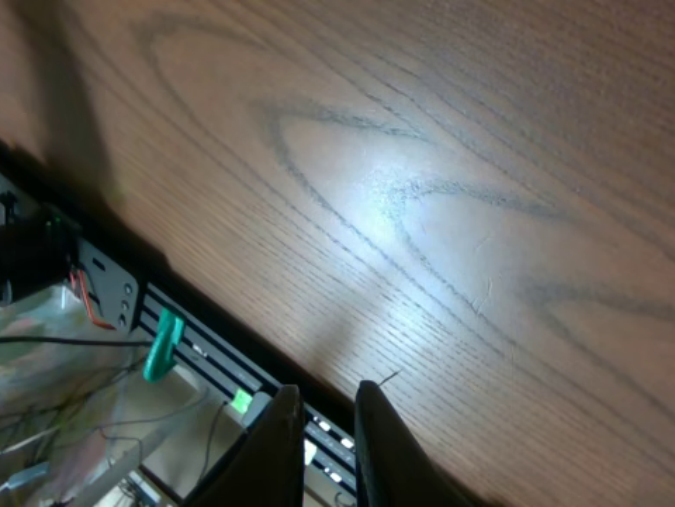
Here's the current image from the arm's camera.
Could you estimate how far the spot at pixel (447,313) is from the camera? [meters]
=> Approximately 0.283 meters.
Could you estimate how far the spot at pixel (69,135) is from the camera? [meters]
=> Approximately 0.378 meters.
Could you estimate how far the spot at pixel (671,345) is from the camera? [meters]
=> Approximately 0.234 meters.
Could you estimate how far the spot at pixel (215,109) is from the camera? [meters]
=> Approximately 0.303 meters.
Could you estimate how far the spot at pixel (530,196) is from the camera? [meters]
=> Approximately 0.238 meters.
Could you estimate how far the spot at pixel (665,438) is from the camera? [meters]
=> Approximately 0.252 meters.
